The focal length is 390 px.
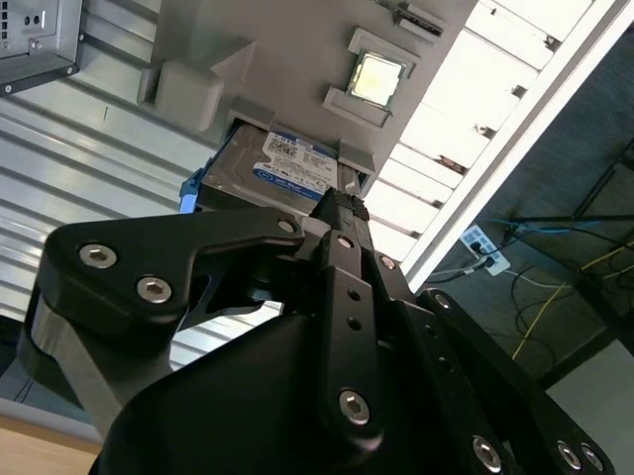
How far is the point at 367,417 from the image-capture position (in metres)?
0.066

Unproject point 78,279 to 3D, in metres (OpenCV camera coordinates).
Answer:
(-0.042, 0.008, 0.069)

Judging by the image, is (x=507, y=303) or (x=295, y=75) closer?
(x=295, y=75)

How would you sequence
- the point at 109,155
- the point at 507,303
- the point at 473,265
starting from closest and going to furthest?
the point at 109,155 < the point at 473,265 < the point at 507,303

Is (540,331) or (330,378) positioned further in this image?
(540,331)

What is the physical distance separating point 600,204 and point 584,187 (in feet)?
0.264

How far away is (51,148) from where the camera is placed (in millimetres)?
373

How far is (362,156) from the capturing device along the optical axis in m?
0.338

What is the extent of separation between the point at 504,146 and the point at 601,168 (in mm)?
1139

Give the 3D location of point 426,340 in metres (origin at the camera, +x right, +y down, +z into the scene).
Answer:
(0.026, 0.025, 0.092)

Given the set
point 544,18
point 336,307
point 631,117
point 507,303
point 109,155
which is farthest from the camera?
point 507,303

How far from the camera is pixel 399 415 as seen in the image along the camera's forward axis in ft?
0.258

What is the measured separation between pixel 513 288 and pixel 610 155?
0.553 m

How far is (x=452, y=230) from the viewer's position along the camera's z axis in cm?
40.2

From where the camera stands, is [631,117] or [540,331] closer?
[631,117]

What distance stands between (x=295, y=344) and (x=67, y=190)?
0.404 m

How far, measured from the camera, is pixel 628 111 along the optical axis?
112.7cm

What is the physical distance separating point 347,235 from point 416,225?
28.7cm

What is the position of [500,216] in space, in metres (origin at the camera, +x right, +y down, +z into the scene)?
(0.629, -0.062, 1.327)

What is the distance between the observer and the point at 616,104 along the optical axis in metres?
1.119

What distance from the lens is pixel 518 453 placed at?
0.087 meters

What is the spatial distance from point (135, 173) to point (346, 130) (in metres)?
0.210

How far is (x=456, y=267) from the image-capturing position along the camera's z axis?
1444 millimetres
